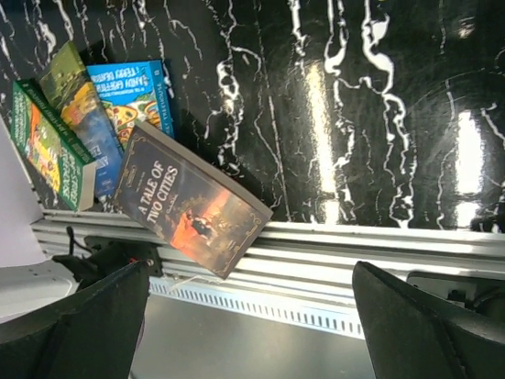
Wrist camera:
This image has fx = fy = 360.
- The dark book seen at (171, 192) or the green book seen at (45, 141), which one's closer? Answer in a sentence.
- Of the green book seen at (45, 141) and the dark book seen at (171, 192), the one in front from the camera's view is the dark book.
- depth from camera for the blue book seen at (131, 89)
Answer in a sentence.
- The blue book seen at (131, 89) has a depth from the camera of 46.4cm.
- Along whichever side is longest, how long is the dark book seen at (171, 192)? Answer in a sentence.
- Physically, the dark book seen at (171, 192) is about 20.7cm in length.
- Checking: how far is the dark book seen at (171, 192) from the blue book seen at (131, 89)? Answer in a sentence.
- The straight-line distance between the dark book seen at (171, 192) and the blue book seen at (131, 89) is 14.2cm.
